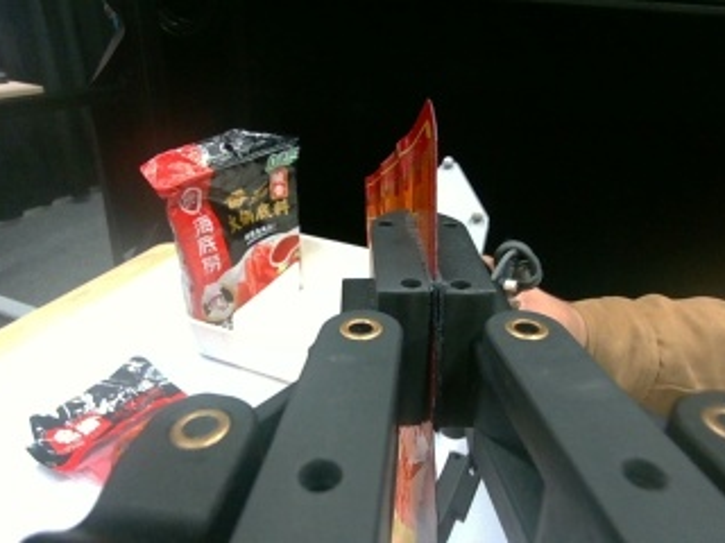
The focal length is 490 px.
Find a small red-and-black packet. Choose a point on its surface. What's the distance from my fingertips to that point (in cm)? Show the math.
Where the fingertips would meet: pixel (404, 250), depth ≈ 10.8 cm
Small red-and-black packet: pixel (84, 435), depth ≈ 39.0 cm
Ahead = object depth - fingertip depth = 39.0 - 10.8 = 28.2 cm
Right of the fingertips ≈ -24.3 cm
Down from the fingertips ≈ 13.5 cm
Distance = sqrt(ahead^2 + right^2 + down^2) = sqrt(28.2^2 + (-24.3)^2 + 13.5^2) = 39.6 cm
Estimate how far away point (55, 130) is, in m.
2.214
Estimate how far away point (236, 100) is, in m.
1.343
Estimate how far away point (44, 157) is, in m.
2.205
